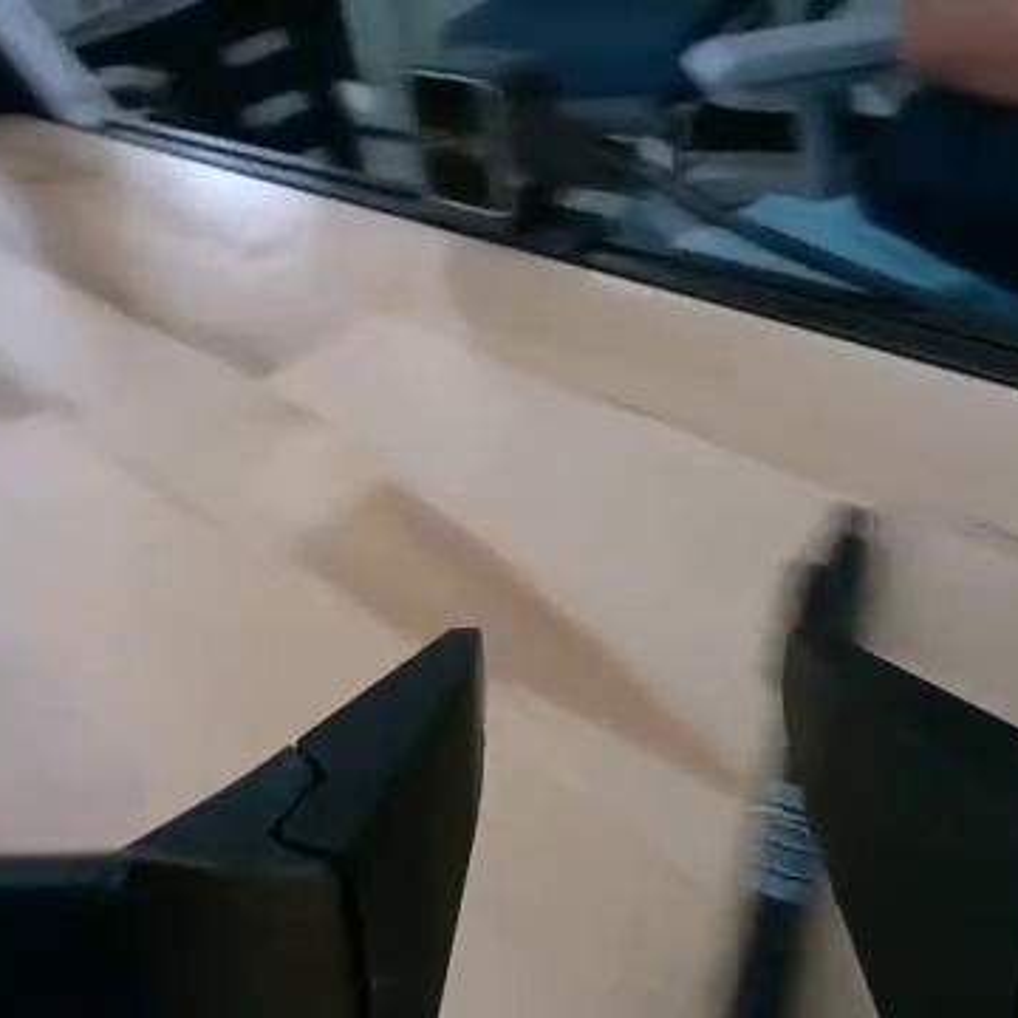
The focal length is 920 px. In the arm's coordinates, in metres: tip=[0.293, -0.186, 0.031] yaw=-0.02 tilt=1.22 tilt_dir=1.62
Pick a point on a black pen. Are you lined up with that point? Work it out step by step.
Black pen: pixel (784, 852)
Going straight down, the gripper lands at: (689, 884)
Offset right in the picture: about 0.015 m
Offset up in the picture: about 0.003 m
Picture right, in the arm's axes = (cos(yaw), sin(yaw)) = (cos(-0.02), sin(-0.02)) = (1.000, -0.020)
Picture up, in the arm's axes = (-sin(yaw), cos(yaw)) = (0.020, 1.000)
Move = offset right * picture right + offset up * picture up = 0.015 * (1.000, -0.020) + 0.003 * (0.020, 1.000) = (0.015, 0.003) m
New position = tip + move = (0.293, -0.186) + (0.015, 0.003) = (0.308, -0.183) m
Distance to move = sqrt(0.015^2 + 0.003^2) = 0.015 m
Lined up (within 0.02 m)? 0.015 < 0.02, so yes
